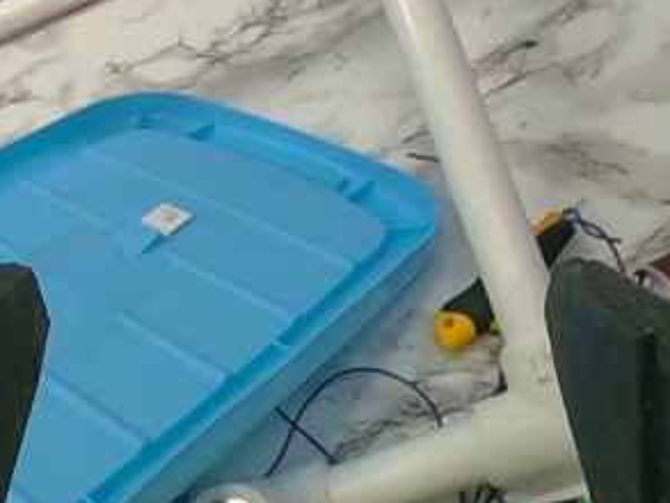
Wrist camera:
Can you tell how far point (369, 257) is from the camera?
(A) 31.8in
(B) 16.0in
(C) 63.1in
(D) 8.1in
B
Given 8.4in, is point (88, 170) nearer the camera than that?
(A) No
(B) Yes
A
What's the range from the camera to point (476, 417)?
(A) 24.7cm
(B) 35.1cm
B
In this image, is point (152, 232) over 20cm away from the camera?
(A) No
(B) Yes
B
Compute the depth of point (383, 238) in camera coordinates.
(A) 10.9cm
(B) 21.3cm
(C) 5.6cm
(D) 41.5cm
D
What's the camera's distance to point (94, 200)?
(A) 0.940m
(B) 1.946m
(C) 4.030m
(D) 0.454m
D
